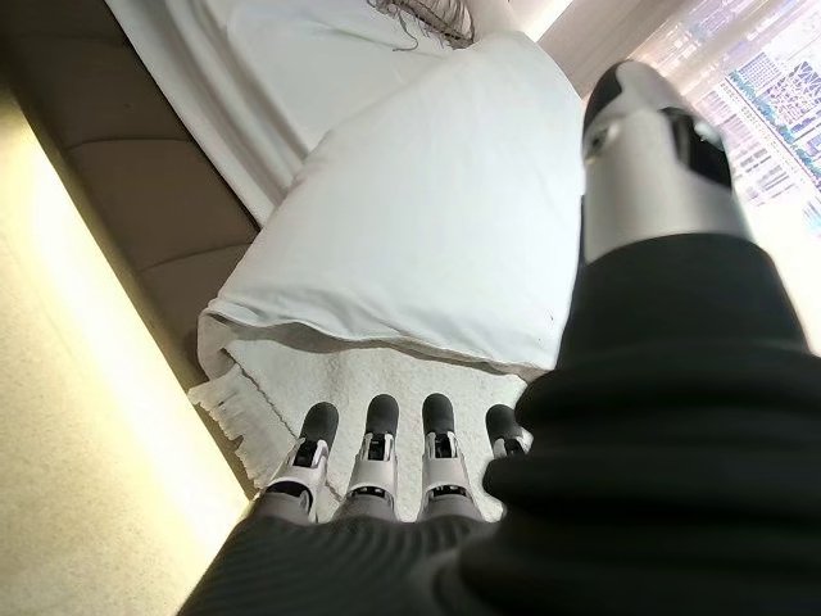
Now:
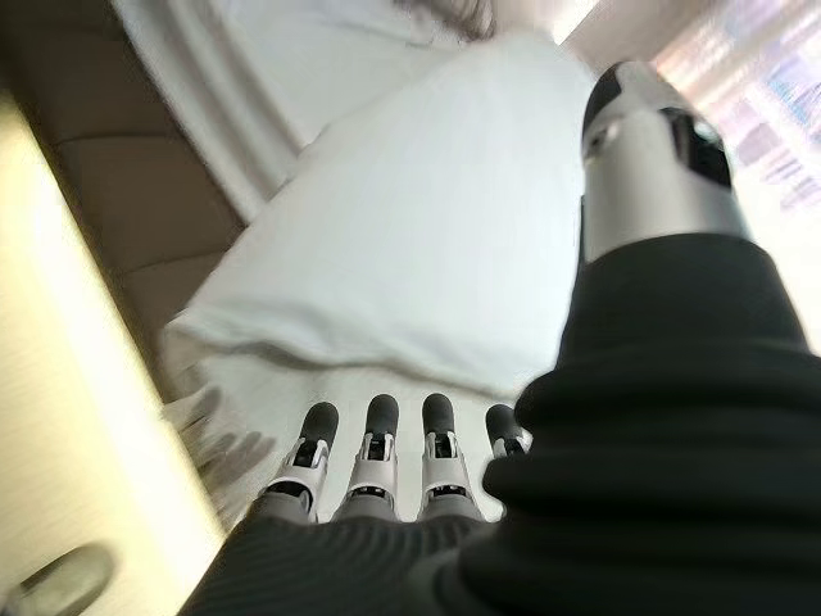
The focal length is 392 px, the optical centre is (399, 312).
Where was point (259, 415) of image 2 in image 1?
[284, 392]
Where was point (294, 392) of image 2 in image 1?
[315, 371]
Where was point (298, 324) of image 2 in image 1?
[318, 308]
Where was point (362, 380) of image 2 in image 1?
[377, 359]
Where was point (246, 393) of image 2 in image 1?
[271, 373]
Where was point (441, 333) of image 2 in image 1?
[446, 313]
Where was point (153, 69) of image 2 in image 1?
[157, 75]
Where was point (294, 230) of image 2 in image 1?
[310, 223]
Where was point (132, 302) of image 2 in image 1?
[155, 295]
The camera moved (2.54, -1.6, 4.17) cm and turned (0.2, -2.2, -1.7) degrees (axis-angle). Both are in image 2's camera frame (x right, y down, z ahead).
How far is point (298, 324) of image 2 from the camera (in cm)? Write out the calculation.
Match in image 1: (318, 308)
Lens distortion: small
With the camera's turn undone = (318, 308) rotated by (-0.2, 2.2, 1.7) degrees = (334, 307)
Shift in x = 334 - 298 = 36 px
Pixels from centre = 334 - 399 = -65 px
Depth = (focal length × move right - pixels from centre × move ahead) / shift = (392 × 2.54 - (-65) × 4.17) / 36 = (995.68 - (-271.05)) / 36 = 1266.73 / 36 = 35.2 cm
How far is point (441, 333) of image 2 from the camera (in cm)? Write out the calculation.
Match in image 1: (446, 313)
Lens distortion: small
With the camera's turn undone = (446, 313) rotated by (-0.2, 2.2, 1.7) degrees = (461, 316)
Shift in x = 461 - 441 = 20 px
Pixels from centre = 461 - 399 = 62 px
Depth = (focal length × move right - pixels from centre × move ahead) / shift = (392 × 2.54 - 62 × 4.17) / 20 = (995.68 - 258.54) / 20 = 737.14 / 20 = 36.9 cm
